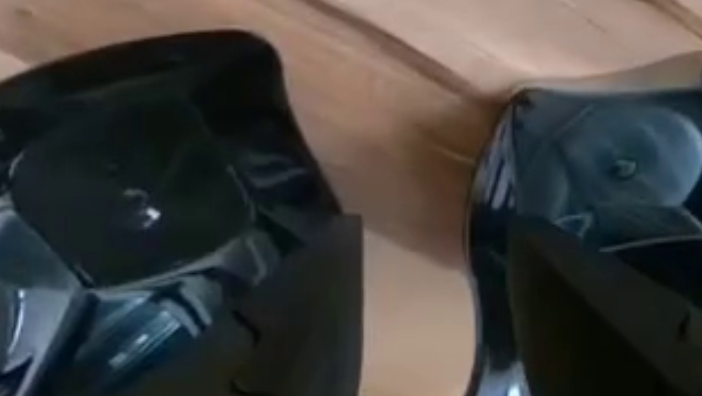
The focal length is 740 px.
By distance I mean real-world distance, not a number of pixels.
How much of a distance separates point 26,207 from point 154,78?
36 mm

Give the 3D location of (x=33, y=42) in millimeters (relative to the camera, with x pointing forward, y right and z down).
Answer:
(141, -61, -30)

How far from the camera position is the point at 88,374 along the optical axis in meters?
0.16

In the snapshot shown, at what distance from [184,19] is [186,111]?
2.4 centimetres

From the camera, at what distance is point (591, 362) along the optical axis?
0.252 feet

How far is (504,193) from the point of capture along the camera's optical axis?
146mm

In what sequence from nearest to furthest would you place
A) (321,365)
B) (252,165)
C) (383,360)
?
(321,365), (252,165), (383,360)

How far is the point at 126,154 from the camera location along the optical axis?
0.430ft

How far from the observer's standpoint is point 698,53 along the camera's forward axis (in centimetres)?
15.3

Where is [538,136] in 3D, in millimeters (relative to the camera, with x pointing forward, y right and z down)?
(145, 37, -12)

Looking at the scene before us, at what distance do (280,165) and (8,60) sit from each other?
0.189ft

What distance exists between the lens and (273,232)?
14.5cm

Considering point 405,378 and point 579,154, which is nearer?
point 579,154

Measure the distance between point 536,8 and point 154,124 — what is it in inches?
3.05

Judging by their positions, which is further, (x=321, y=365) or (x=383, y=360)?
(x=383, y=360)

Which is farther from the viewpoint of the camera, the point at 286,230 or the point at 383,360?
the point at 383,360

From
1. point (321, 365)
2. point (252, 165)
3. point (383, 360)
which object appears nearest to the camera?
point (321, 365)

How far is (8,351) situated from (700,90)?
0.15m

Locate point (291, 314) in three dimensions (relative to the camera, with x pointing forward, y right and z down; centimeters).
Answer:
(7.5, -0.6, 1.1)

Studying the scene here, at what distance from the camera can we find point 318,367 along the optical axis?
70 millimetres

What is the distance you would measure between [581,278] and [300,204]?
70 millimetres

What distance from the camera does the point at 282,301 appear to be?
0.08m

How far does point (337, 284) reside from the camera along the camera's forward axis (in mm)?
83
